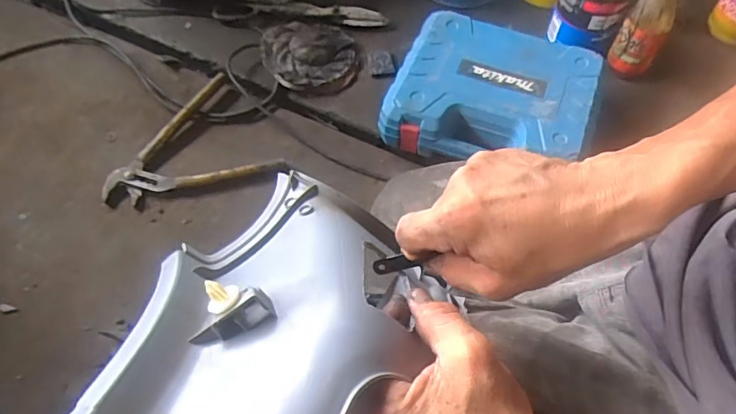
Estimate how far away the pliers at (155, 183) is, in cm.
73.0
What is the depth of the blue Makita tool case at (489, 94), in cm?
75.3
